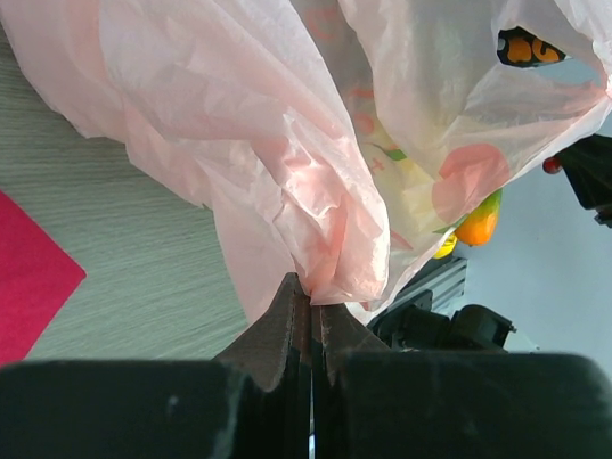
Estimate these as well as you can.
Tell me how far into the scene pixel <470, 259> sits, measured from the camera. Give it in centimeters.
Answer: From where the picture was taken, pixel <470, 259> is about 93.3 centimeters away.
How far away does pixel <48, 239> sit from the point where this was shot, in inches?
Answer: Looking through the camera, pixel <48, 239> is about 9.5 inches away.
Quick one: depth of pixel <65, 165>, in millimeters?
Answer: In this image, the depth of pixel <65, 165> is roughly 256 millimeters.
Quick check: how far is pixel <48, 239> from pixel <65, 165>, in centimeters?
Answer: As the crow flies, pixel <48, 239> to pixel <65, 165> is 4.4 centimeters.
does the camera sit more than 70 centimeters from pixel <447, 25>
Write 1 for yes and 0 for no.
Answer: 0
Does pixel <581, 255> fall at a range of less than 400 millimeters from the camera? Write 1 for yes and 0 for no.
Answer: 0
